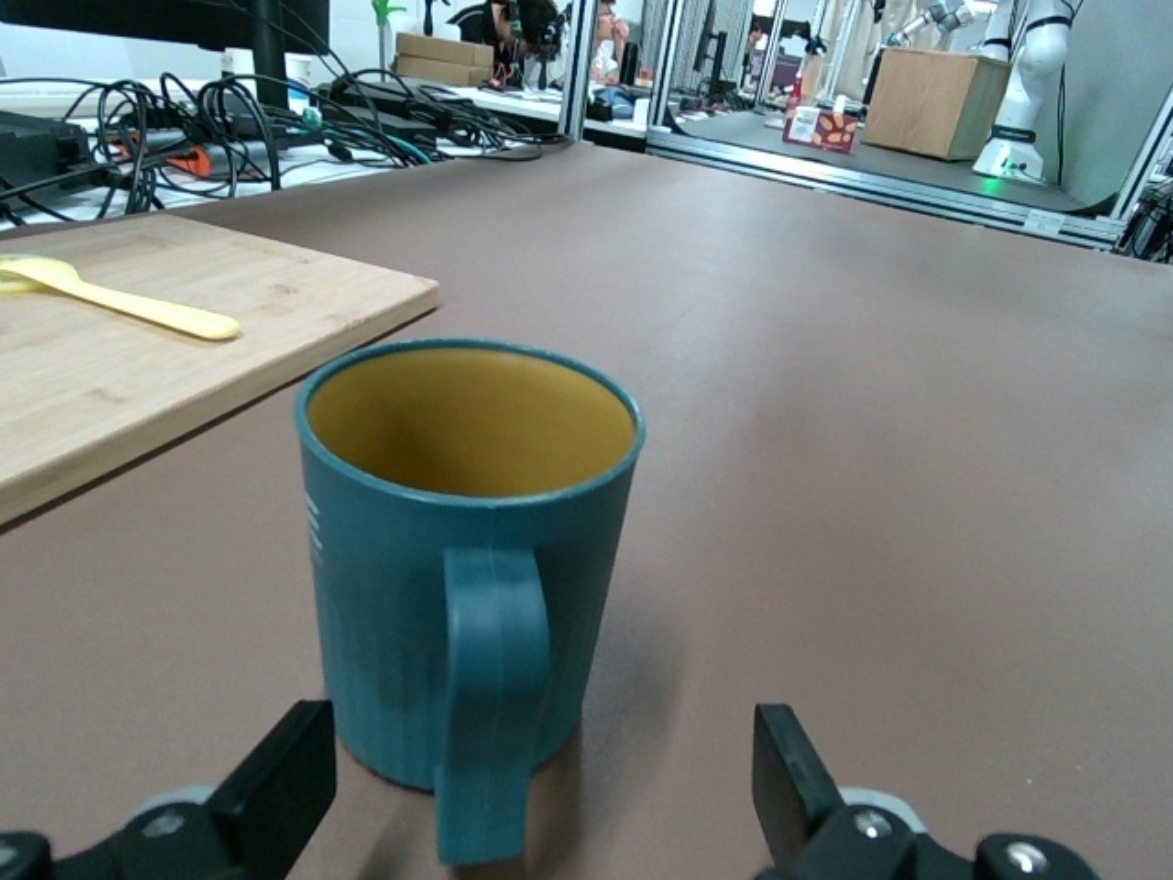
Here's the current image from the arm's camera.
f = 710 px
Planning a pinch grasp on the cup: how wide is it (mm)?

The cup: about 71 mm.

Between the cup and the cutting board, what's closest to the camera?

The cup, I think.

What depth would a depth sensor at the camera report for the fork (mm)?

Approximately 370 mm.

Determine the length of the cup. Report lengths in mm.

I'd say 119 mm.

